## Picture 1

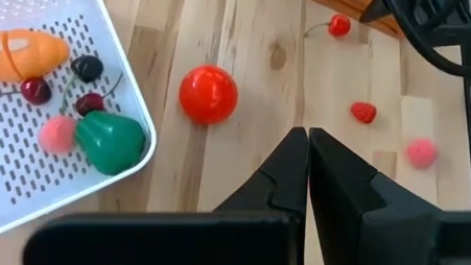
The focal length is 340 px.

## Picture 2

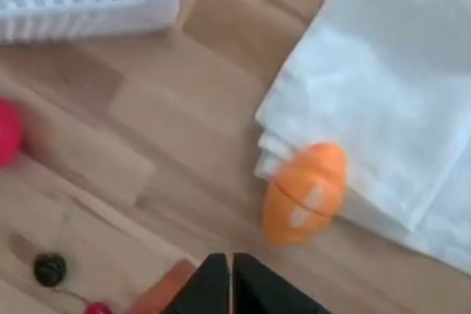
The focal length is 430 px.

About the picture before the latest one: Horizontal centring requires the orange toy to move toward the right.
